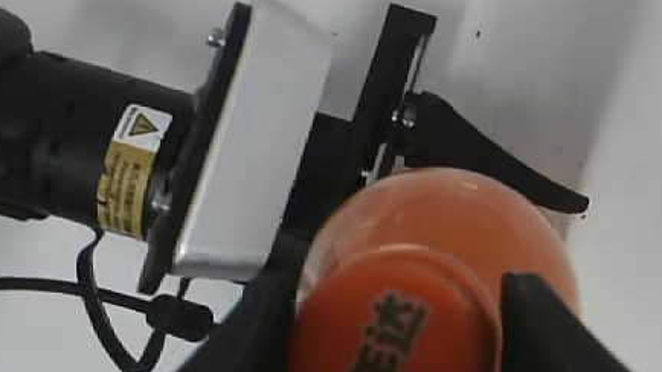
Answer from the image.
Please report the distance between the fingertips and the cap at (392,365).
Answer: About 16 millimetres
